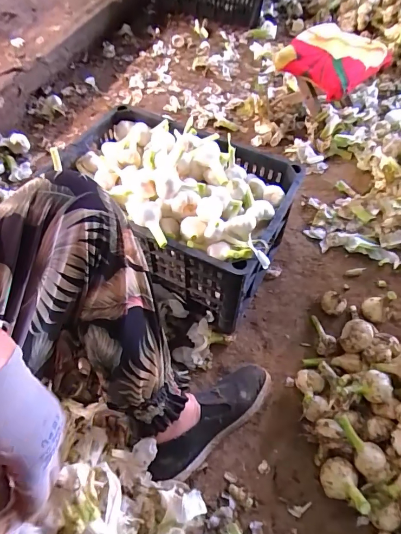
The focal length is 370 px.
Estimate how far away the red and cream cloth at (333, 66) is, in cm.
105.0
